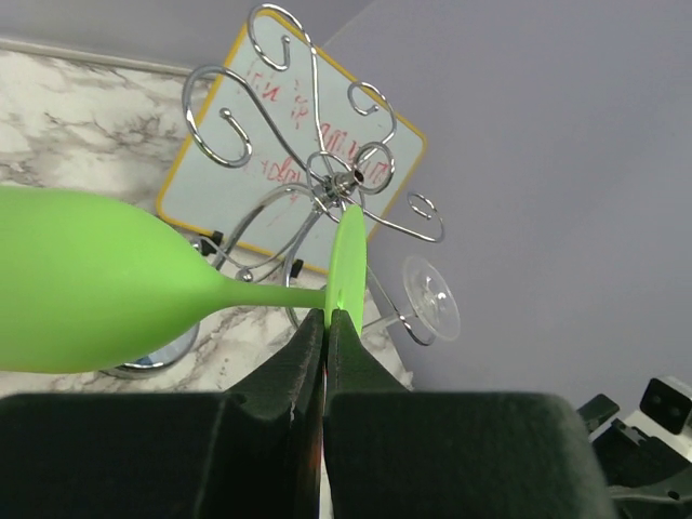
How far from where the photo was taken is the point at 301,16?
2.352 ft

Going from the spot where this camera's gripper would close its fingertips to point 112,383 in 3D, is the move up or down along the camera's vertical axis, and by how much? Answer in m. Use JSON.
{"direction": "down", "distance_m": 0.106}

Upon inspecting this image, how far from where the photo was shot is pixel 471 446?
0.032 m

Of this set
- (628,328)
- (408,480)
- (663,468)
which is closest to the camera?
(408,480)

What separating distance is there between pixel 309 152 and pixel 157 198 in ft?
0.688

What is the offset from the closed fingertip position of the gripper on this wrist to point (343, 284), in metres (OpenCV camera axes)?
(0.004, -0.012, 0.001)

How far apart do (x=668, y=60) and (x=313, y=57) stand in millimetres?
479

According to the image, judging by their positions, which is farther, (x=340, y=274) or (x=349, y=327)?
(x=340, y=274)

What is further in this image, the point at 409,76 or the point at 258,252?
the point at 409,76

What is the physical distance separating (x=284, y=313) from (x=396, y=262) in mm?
290

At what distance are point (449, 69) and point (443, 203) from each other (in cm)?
22.9

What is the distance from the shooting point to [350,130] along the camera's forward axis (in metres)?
0.610

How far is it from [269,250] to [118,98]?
28.9 cm

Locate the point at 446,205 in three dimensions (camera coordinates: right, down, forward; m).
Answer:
(0.177, -0.108, 0.780)

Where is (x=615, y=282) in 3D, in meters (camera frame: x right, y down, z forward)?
(0.420, 0.028, 0.662)

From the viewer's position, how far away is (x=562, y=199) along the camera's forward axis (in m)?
0.675

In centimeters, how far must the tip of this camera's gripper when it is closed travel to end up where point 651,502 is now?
34.5

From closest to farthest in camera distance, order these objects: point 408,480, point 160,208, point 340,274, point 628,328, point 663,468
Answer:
point 408,480 → point 340,274 → point 663,468 → point 160,208 → point 628,328

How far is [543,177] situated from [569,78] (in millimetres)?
150

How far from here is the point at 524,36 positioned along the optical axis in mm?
649

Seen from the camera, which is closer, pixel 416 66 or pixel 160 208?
pixel 160 208

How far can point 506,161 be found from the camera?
0.708 meters

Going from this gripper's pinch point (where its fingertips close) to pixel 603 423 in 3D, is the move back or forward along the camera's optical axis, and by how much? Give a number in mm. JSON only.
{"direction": "forward", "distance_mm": 283}

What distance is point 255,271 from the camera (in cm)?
64.6

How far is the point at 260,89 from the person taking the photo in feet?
1.678

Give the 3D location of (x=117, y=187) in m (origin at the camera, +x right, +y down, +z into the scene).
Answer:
(-0.289, -0.096, 0.522)

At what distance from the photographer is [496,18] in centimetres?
66.4
